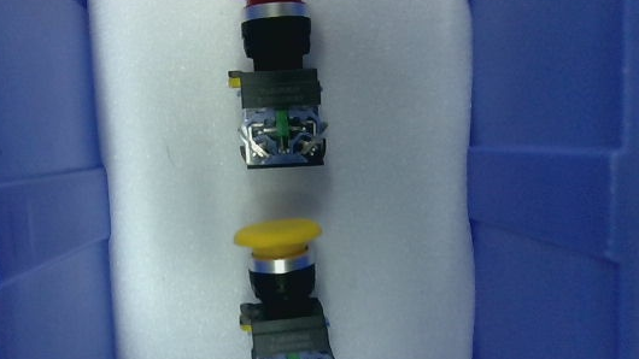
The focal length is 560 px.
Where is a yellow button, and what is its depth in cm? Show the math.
Position in the image: (279, 237)
Opposite edges: (237, 243), (318, 235)
Apparent size = √((318 − 237)² + (243 − 235)²) = 81 px
Physical size ≈ 3.5 cm
Depth = focal length × physical size / apparent size = 560 × 3.5 / 81 = 24.2 cm
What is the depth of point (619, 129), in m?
0.150
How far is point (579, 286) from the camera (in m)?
0.173
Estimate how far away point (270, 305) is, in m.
0.240
